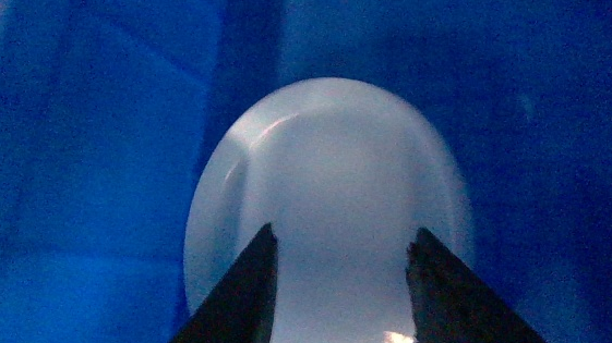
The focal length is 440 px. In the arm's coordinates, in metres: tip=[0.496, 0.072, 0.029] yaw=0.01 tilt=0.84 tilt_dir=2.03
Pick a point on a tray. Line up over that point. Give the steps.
Tray: at (327, 162)
Going straight down, the gripper lands at: (446, 238)
Gap right in the image ~ -0.072 m
Gap up in the image ~ 0.046 m
Image right, in the arm's axes = (cos(yaw), sin(yaw)) = (cos(0.01), sin(0.01)) = (1.000, 0.010)
Image up, in the arm's axes = (-sin(yaw), cos(yaw)) = (-0.010, 1.000)
Move = gap right * image right + gap up * image up = -0.072 * (1.000, 0.010) + 0.046 * (-0.010, 1.000) = (-0.072, 0.045) m
Target = tip + move = (0.496, 0.072) + (-0.072, 0.045) = (0.424, 0.117) m
Distance to move = sqrt((-0.072)**2 + 0.045**2) = 0.085 m
Lined up before moving (within 0.02 m)? 0.085 >= 0.02, so no
